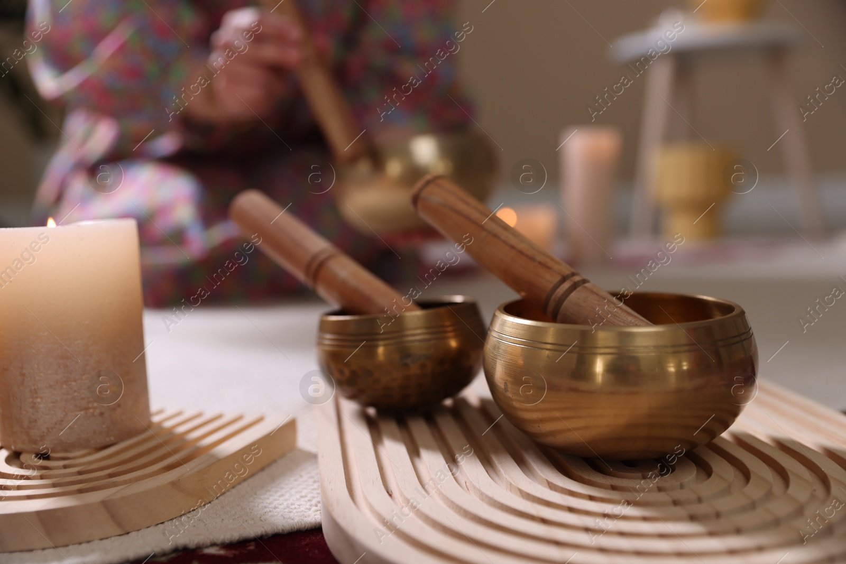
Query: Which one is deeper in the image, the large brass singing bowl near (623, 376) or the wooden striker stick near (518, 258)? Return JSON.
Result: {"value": "wooden striker stick"}
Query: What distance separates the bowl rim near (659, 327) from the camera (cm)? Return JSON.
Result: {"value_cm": 48.7}
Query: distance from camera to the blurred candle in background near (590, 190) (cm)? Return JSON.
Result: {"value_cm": 148.5}
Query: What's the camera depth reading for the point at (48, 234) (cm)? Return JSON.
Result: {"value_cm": 54.3}
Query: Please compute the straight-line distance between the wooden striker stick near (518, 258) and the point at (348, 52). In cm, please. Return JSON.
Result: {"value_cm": 71.8}
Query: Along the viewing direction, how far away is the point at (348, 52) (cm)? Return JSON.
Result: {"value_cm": 123.0}
